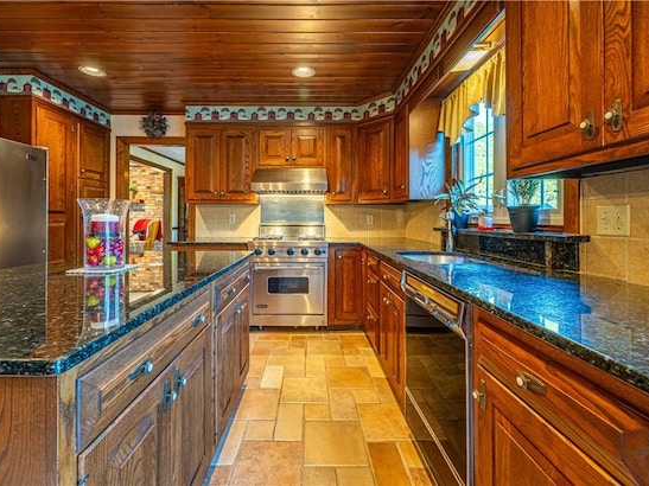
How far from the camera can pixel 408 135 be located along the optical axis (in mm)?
3295

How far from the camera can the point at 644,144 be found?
2.90 ft

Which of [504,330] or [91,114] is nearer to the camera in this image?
[504,330]

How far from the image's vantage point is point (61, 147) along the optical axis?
347cm

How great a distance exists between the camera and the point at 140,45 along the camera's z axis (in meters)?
2.73

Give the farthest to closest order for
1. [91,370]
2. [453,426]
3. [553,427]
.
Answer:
[453,426] → [553,427] → [91,370]

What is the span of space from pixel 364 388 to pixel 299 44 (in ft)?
8.51

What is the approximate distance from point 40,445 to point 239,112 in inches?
157

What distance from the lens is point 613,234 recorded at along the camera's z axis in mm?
1372

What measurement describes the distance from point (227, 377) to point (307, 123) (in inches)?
121

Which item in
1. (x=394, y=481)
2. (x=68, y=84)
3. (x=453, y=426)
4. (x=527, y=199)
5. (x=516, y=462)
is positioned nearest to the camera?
(x=516, y=462)

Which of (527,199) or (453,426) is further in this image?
(527,199)

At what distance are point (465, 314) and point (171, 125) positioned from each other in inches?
169

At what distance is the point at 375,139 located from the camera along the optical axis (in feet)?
12.9

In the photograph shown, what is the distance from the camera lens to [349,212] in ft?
14.4

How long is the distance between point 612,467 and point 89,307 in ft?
3.61

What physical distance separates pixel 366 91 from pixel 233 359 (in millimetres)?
3005

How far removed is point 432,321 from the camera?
1598 mm

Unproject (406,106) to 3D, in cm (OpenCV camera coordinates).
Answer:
(74, -125, 332)

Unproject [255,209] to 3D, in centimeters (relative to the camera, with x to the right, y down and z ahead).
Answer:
(-85, -42, 436)

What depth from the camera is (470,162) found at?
3009mm

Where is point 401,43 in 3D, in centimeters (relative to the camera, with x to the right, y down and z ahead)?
(58, -152, 276)

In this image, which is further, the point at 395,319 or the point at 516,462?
the point at 395,319
